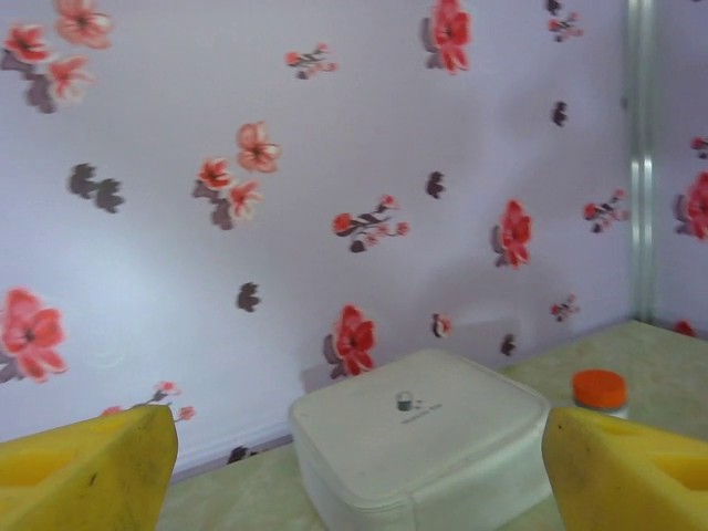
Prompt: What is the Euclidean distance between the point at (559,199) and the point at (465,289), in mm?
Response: I'd say 242mm.

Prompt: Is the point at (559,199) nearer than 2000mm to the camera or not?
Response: yep

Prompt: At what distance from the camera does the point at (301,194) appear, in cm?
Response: About 62cm from the camera.

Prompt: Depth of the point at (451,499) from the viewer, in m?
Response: Maybe 0.40m.

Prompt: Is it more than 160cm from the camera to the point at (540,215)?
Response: nope

